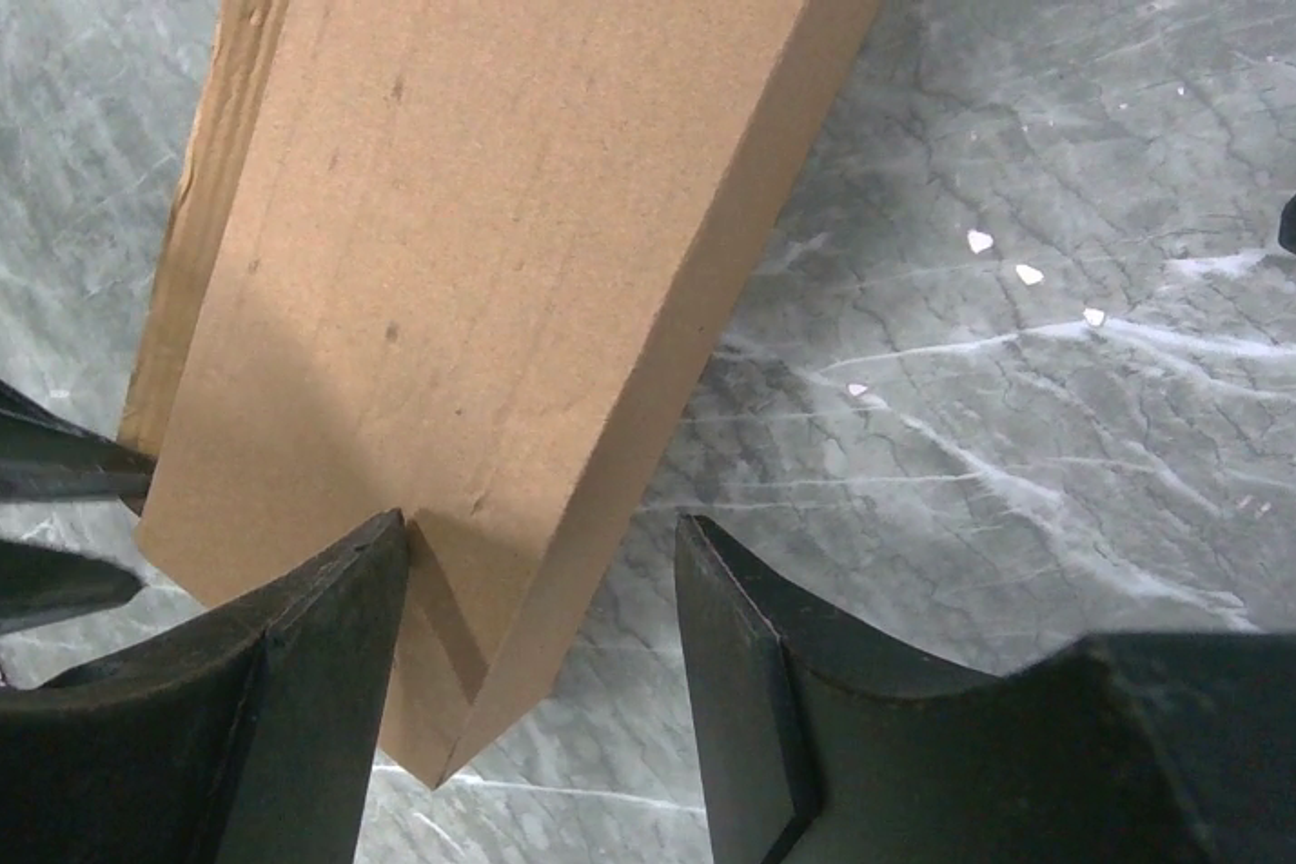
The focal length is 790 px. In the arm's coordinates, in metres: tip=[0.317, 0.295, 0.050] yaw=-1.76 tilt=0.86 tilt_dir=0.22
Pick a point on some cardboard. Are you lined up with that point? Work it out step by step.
Cardboard: at (523, 162)
Spot straight below the gripper: (543, 530)
Gap right in the picture ~ 0.003 m
Gap up in the picture ~ 0.065 m
Picture right, in the arm's axes = (cos(yaw), sin(yaw)) = (cos(-1.76), sin(-1.76)) = (-0.188, -0.982)
Picture up, in the arm's axes = (-sin(yaw), cos(yaw)) = (0.982, -0.188)
Move = gap right * picture right + gap up * picture up = 0.003 * (-0.188, -0.982) + 0.065 * (0.982, -0.188) = (0.063, -0.015) m
Goal = tip + move = (0.317, 0.295) + (0.063, -0.015) = (0.380, 0.280) m
Length of the move = sqrt(0.063**2 + (-0.015)**2) = 0.065 m
Lined up (within 0.02 m)? 0.065 >= 0.02, so no
